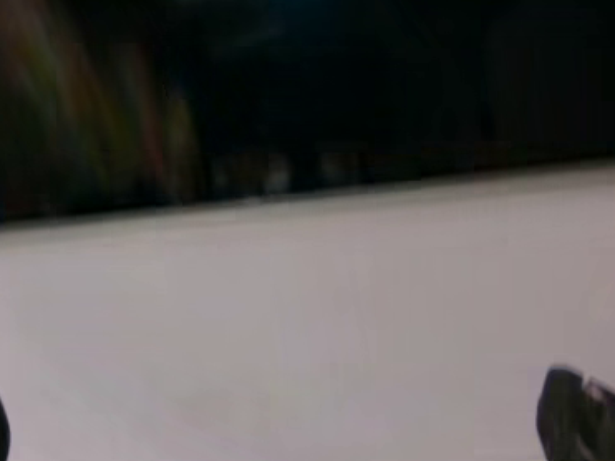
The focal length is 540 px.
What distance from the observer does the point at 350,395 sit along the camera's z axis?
0.67 meters

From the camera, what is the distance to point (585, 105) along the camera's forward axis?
62.3 cm

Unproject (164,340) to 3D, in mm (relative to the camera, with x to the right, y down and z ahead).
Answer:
(-180, 138, 663)

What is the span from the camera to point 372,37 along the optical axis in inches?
24.14

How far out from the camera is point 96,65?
0.62 meters

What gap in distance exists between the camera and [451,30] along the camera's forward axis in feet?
2.01

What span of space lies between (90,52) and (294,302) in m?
0.39

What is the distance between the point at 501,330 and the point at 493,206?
0.490ft

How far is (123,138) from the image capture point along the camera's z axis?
24.97 inches

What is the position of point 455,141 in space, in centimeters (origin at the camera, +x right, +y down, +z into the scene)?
(16.6, -10.1, 63.0)

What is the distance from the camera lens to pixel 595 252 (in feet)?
2.13

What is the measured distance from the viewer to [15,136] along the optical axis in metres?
0.64

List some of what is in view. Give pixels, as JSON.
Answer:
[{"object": "broad whitish band", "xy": [262, 327]}]

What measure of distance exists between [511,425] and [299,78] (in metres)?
0.49

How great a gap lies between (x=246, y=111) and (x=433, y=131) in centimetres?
21.7
